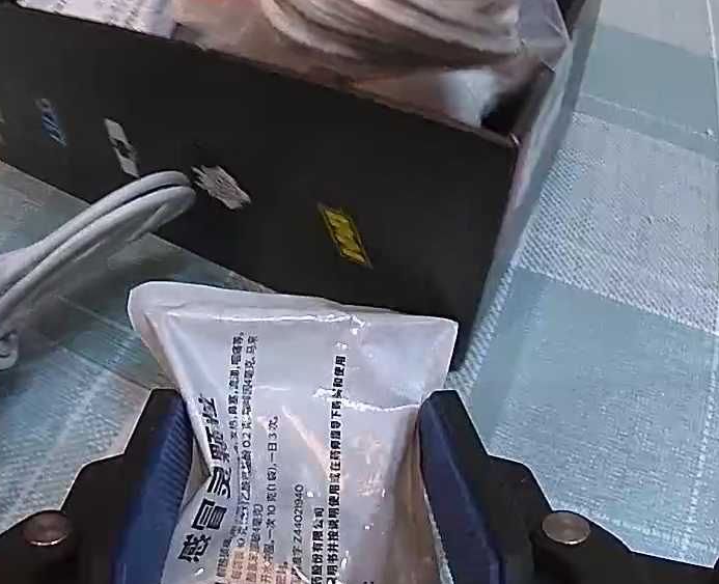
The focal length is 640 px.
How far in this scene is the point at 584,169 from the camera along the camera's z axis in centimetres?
19.8

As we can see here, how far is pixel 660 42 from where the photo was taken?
246 millimetres

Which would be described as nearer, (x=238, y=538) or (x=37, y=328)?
(x=238, y=538)

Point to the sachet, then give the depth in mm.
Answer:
[306,448], 121 mm

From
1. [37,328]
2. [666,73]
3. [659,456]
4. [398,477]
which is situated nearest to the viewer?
[398,477]

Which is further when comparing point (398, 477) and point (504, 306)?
point (504, 306)

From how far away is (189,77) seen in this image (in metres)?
0.119

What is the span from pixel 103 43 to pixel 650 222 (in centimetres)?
16.3

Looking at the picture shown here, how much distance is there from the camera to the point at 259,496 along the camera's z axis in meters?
0.118

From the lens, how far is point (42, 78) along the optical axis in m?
0.145

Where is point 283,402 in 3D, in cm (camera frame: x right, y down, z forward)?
(-1.5, 2.2, 12.4)

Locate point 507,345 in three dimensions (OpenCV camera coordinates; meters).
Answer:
(0.038, 0.014, 0.161)

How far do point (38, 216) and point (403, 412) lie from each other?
135mm

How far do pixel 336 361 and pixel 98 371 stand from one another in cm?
6.8

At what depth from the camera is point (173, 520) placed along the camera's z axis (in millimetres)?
103

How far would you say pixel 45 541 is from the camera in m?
0.073

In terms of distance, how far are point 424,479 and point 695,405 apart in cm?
8.3

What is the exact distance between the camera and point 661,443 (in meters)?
0.144
